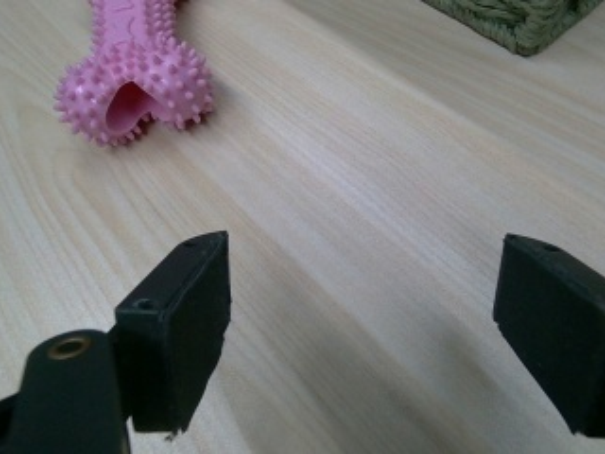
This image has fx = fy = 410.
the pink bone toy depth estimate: 15.1 centimetres.
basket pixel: x=517, y=19
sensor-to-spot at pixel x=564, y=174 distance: 13.7 centimetres.
